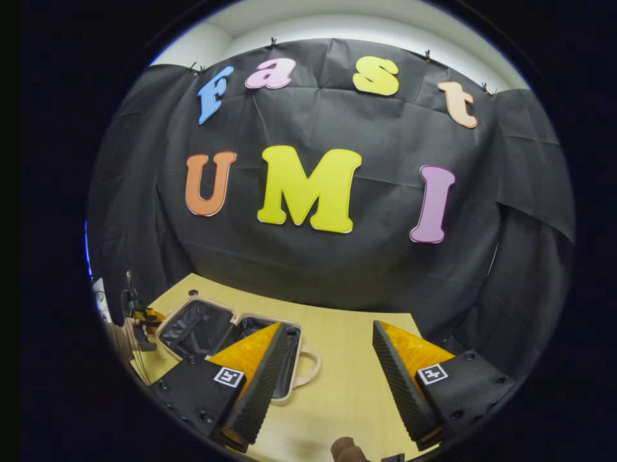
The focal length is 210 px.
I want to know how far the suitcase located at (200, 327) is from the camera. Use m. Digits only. 0.525
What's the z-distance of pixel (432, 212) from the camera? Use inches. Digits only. 26.4
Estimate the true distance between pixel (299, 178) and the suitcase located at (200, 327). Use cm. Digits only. 64.4
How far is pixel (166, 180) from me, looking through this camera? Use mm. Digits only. 835
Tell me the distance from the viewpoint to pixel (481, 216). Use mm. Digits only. 655
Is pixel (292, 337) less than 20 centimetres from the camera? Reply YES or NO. NO.
